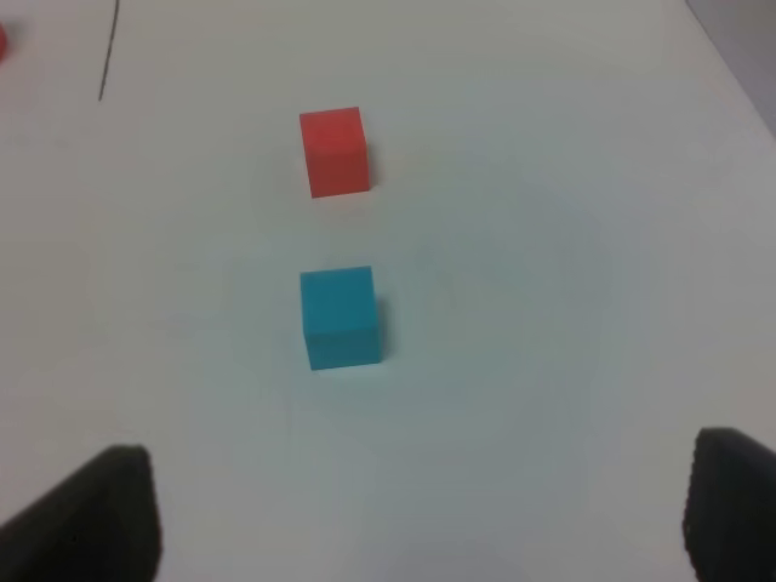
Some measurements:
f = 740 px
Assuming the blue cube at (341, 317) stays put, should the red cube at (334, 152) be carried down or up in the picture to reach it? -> down
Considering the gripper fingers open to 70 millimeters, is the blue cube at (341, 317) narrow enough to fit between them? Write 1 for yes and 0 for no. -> 1
